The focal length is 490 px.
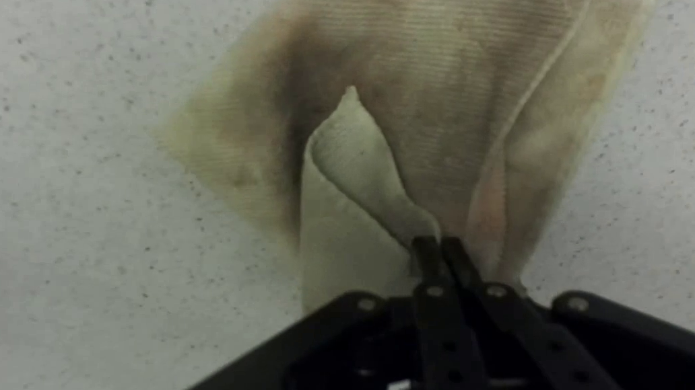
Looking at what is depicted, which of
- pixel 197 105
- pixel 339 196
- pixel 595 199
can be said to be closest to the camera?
pixel 339 196

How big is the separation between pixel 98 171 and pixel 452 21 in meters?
0.158

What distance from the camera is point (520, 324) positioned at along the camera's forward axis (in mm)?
107

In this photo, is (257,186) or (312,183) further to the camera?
(257,186)

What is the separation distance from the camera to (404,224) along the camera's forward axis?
18.3 cm

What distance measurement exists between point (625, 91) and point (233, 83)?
0.536 ft

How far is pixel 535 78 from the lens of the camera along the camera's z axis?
0.578ft

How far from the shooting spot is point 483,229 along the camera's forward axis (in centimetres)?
19.4

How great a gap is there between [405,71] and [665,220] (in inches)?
6.44

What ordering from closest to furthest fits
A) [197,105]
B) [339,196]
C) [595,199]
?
[339,196] → [197,105] → [595,199]

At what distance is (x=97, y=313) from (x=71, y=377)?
0.165 ft

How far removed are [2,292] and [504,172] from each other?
0.242 m

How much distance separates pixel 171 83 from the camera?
19.7cm

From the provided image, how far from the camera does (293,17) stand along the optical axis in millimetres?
178

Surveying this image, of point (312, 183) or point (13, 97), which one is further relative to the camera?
point (13, 97)

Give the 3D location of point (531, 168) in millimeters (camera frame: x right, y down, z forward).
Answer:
(70, -10, 190)

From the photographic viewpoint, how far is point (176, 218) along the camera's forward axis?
8.94 inches

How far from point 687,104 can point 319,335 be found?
0.665 ft

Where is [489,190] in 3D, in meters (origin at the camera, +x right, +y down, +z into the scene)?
(0.055, -0.002, 0.191)

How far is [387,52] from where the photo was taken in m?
0.178

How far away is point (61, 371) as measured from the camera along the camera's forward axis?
0.874 ft

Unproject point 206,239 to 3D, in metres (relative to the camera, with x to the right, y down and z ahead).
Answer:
(-0.067, 0.021, 0.234)

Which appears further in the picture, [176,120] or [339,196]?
[176,120]
